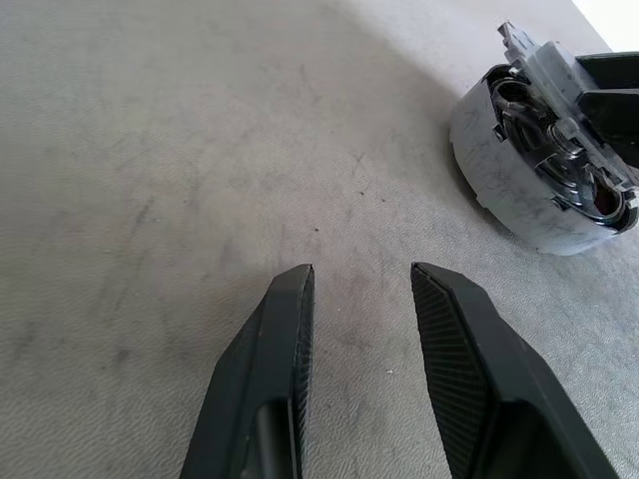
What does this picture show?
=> Two black gripper fingers reach over a scuffed grey surface, with a round grey device showing its dark inner parts at the upper right.
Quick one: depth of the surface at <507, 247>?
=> 171 millimetres
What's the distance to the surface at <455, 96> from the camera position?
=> 218 millimetres
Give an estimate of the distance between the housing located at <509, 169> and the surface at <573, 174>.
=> 26 millimetres
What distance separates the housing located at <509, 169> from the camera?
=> 159 millimetres
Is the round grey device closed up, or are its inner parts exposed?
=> Inner parts exposed
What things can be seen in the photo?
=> Black gripper fingers, a round grey device, a black part beside it, a scuffed grey surface
